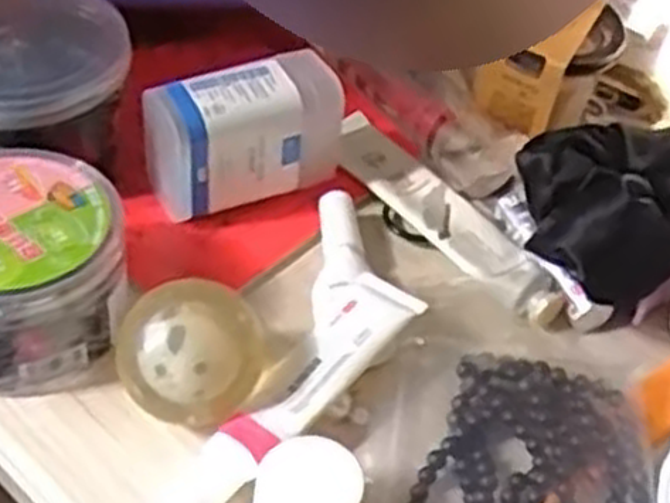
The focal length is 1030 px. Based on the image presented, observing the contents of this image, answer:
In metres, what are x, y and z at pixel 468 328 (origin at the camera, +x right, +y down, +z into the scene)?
(0.056, 0.032, 0.430)

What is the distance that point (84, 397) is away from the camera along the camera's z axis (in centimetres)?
41.5

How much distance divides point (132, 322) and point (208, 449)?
2.23 inches

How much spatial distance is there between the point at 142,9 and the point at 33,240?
0.197 metres

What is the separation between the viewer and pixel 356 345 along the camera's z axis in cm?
41.3

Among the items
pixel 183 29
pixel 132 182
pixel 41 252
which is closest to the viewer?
pixel 41 252

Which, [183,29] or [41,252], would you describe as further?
[183,29]

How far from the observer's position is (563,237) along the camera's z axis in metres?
0.422

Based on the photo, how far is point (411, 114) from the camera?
52.5 cm

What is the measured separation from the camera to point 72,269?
38.5 centimetres

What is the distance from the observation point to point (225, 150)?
45.5cm

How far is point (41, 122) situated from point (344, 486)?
0.210 meters

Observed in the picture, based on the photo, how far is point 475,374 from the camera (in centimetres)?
42.4

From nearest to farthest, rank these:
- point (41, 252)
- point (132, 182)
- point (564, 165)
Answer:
point (41, 252) → point (564, 165) → point (132, 182)

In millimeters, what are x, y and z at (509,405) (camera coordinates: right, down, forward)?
(71, 63, 413)

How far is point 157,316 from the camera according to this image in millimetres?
390

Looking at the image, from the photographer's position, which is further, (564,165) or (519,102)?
(519,102)

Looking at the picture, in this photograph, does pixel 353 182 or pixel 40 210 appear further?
pixel 353 182

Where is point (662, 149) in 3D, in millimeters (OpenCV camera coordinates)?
(153, -48, 470)

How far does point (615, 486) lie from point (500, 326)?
3.18 inches

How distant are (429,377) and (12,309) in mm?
167

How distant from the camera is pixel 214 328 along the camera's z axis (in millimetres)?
385

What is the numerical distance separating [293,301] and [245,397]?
80 mm
